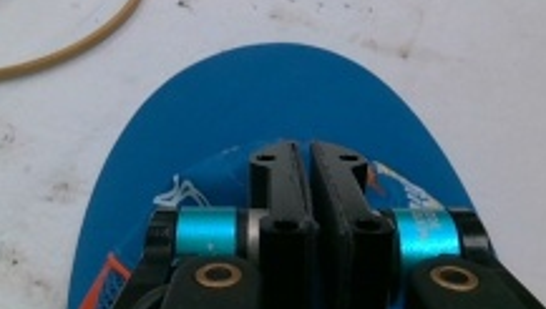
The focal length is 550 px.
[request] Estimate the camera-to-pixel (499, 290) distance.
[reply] approx. 6.9cm
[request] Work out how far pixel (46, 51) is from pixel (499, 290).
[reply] approx. 24.7cm
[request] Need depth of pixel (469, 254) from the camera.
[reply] approx. 8.3cm
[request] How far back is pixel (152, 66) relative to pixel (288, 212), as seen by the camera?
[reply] approx. 17.1cm
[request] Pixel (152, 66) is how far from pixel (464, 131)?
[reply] approx. 14.6cm
